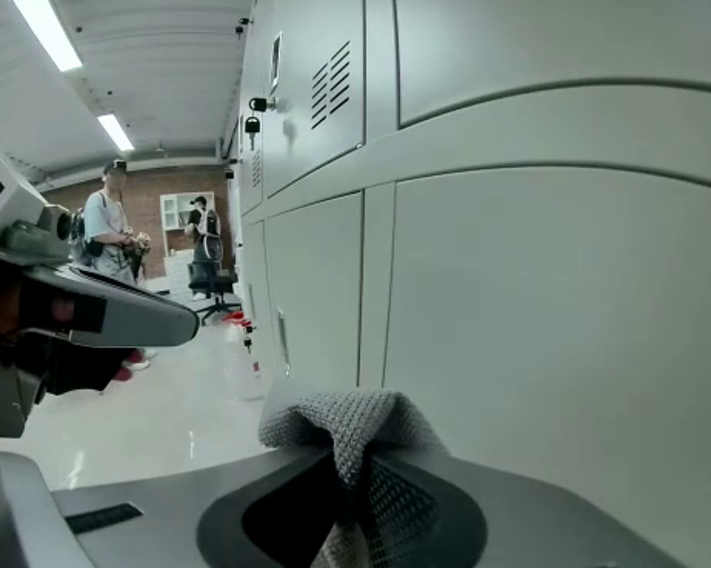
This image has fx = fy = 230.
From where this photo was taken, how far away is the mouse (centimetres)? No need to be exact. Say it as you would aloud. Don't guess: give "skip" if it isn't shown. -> skip
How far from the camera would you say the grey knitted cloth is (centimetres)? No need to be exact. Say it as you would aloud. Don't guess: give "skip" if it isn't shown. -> Eight centimetres.
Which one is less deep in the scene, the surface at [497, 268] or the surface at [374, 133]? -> The surface at [497, 268].
